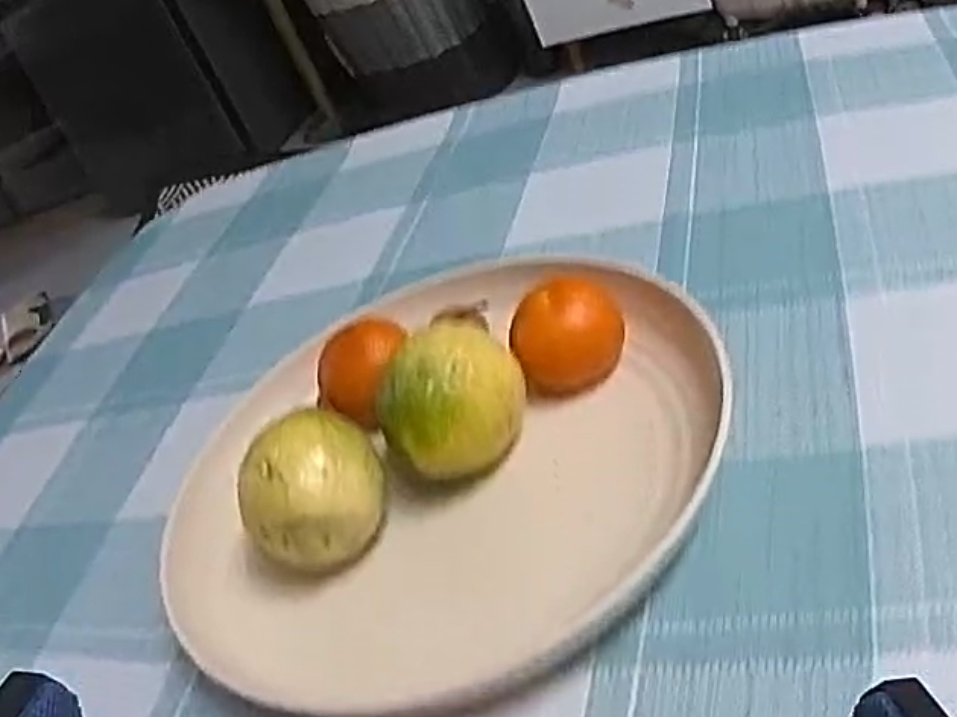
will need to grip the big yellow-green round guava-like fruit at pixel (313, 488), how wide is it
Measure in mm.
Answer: 45 millimetres
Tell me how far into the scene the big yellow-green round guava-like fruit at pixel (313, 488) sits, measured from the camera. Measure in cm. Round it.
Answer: 27 centimetres
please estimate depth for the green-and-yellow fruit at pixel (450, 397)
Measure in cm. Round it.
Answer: 28 centimetres
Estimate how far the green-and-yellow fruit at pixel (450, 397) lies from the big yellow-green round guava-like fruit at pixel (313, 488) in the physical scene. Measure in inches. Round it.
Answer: 2 inches
